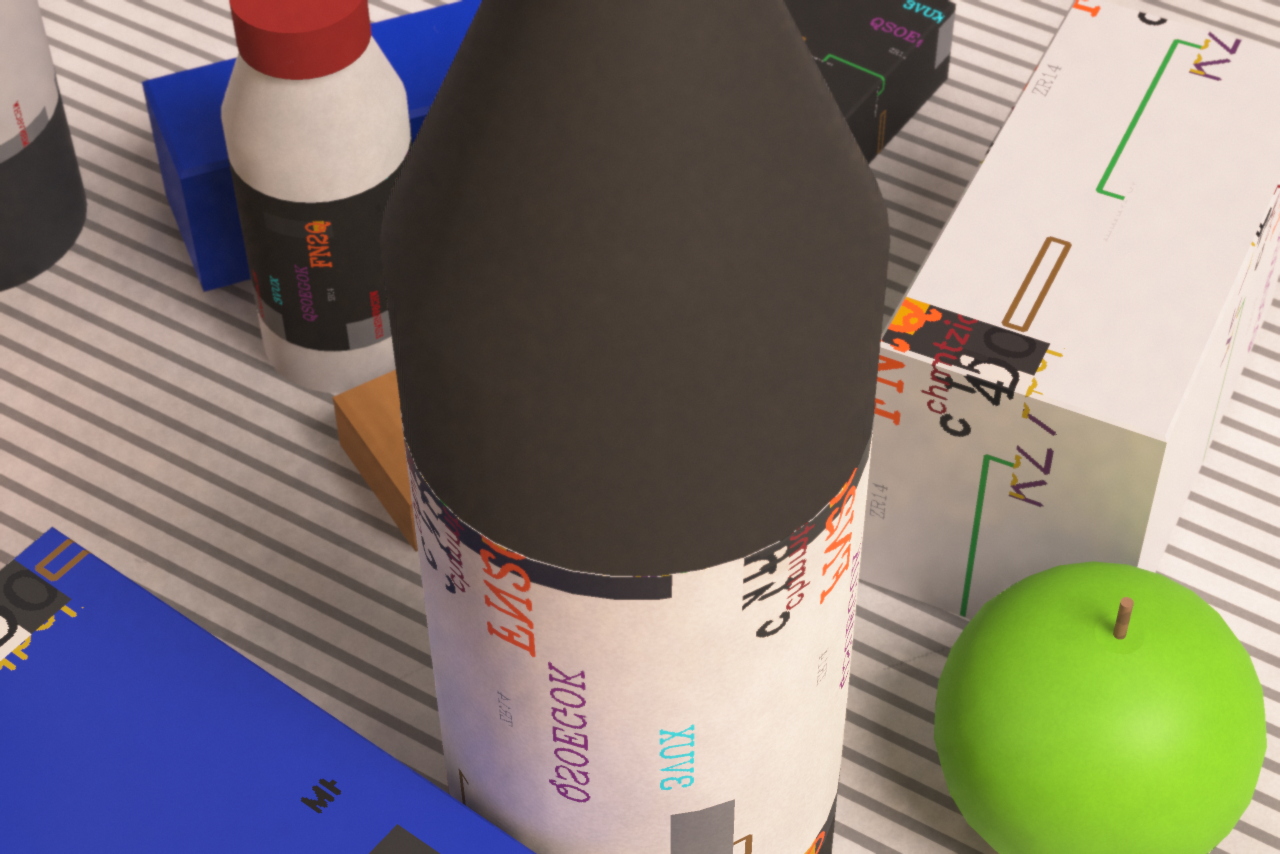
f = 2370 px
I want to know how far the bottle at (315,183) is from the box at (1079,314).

6.8 in

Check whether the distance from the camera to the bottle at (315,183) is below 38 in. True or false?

true

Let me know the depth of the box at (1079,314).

19.3 in

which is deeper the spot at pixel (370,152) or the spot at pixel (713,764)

the spot at pixel (370,152)

